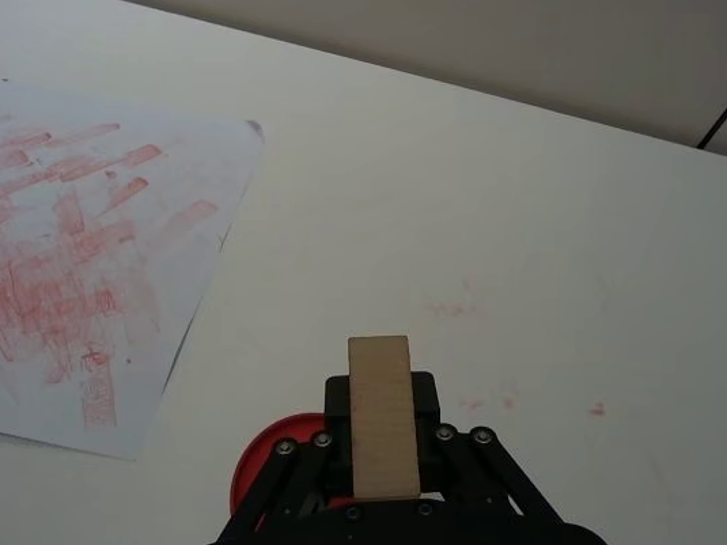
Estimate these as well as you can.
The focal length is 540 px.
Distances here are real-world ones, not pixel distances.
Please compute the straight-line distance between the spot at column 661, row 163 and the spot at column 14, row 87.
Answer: 42.5 cm
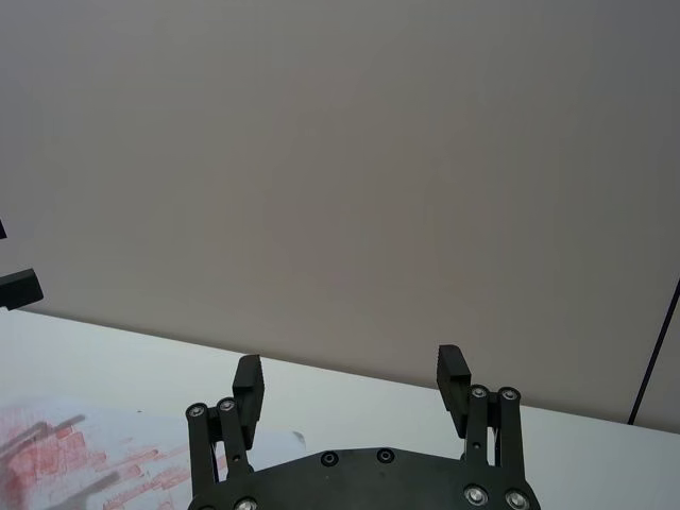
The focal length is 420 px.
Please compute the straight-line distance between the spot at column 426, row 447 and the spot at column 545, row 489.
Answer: 9.8 cm
